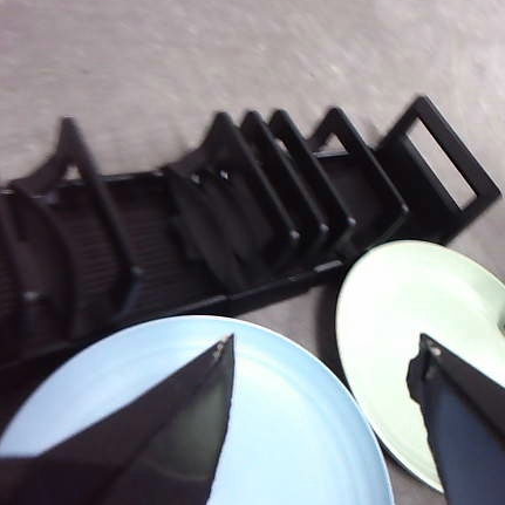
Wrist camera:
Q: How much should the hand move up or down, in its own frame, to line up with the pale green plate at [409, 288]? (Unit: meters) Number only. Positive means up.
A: -0.112
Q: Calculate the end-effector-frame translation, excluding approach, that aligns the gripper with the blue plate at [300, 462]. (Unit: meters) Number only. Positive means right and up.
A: [-0.016, -0.155]
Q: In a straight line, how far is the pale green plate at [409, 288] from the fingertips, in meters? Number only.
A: 0.314
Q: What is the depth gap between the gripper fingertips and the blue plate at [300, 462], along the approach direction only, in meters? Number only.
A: 0.141
